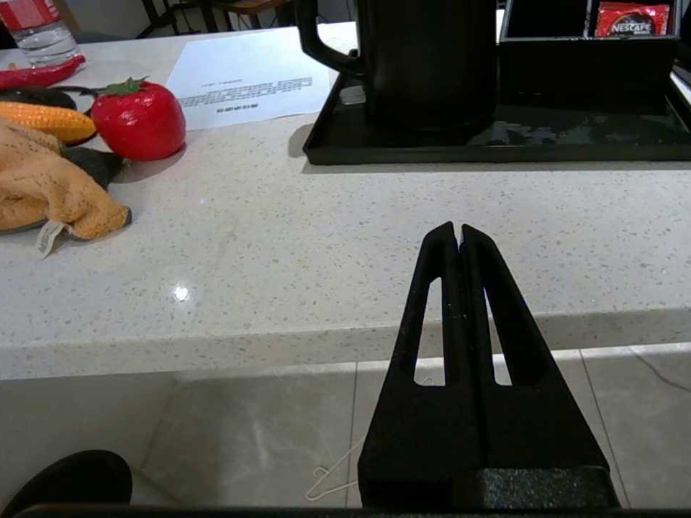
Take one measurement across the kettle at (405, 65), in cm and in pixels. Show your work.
Physical size ≈ 16.2 cm
Edge pixels: (325, 65), (496, 65)
Apparent size = 496 − 325 = 171 px
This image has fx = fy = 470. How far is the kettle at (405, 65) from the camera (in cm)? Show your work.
Distance = focal length × physical size ÷ apparent size = 470 × 16.2 ÷ 171 = 44.5 cm
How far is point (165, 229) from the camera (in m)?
0.381
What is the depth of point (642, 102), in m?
0.462
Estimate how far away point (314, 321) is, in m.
0.301
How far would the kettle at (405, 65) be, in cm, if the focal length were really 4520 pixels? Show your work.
Distance = focal length × physical size ÷ apparent size = 4520 × 16.2 ÷ 171 = 428.2 cm
